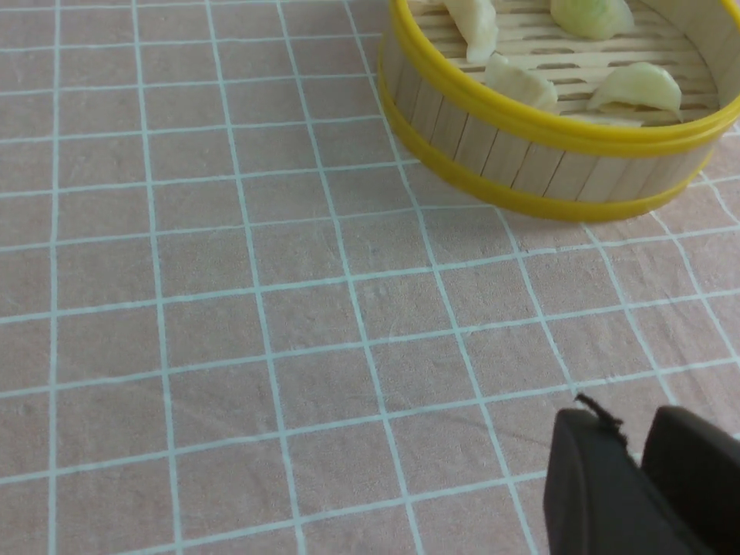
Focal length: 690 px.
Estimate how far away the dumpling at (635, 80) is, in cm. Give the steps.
Physical span ≈ 2.7 cm
Endpoints: (634, 106), (636, 62)
Apparent span = √((636 - 634)² + (106 - 62)²) = 44 px
Distance = focal length · physical span / apparent span = 690 · 2.7 / 44 = 42.3 cm
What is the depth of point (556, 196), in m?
0.406
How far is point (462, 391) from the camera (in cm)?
34.6
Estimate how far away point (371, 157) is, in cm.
43.1
